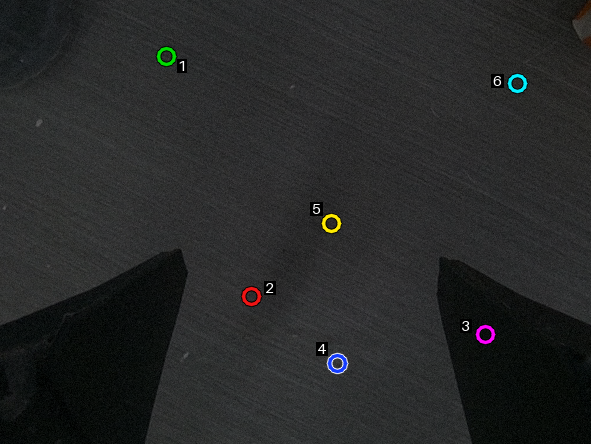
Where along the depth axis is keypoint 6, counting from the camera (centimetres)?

29.3cm

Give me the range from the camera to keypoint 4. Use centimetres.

30.6cm

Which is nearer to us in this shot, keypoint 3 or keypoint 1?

keypoint 3

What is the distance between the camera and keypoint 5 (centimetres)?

30.3cm

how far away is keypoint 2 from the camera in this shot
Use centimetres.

30.8cm

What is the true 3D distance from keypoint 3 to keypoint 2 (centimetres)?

21.5cm

